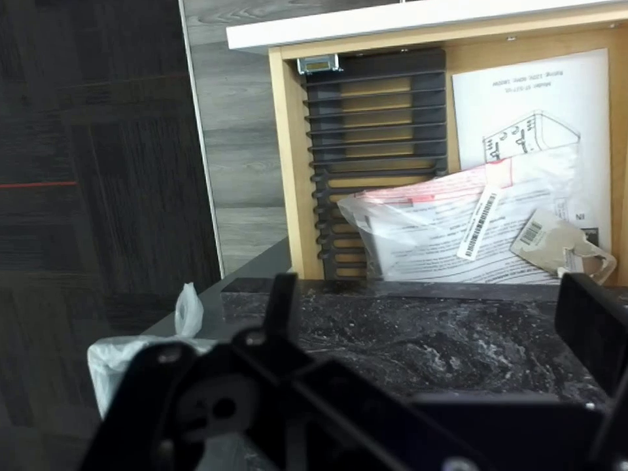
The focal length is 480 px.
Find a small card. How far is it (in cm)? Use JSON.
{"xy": [552, 244], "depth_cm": 51.4}
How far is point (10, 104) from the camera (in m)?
1.592
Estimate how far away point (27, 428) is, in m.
2.013
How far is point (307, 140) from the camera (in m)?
0.534
